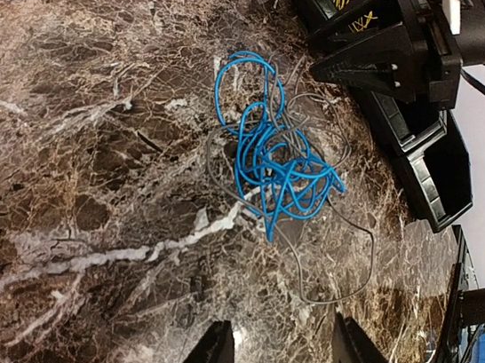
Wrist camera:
How close are the fingertips to the black three-compartment tray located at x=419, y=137, distance-wise? In millimeters, please.
294
